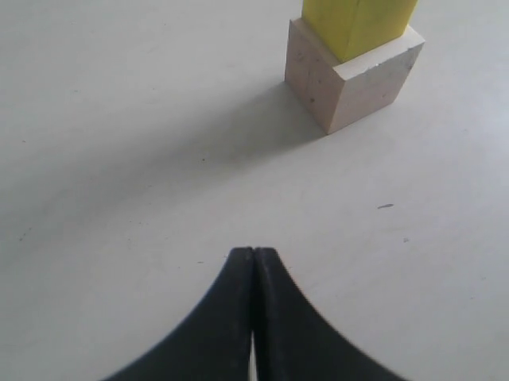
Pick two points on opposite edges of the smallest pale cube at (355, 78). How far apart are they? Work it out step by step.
Real size ~ 10.9 cm
Edges: (285, 74), (403, 82)
Size in pixels = sqrt((403 - 285)**2 + (82 - 74)**2) = 118 px
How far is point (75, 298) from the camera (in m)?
0.304
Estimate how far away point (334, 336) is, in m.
0.073
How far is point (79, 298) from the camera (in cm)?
30.4
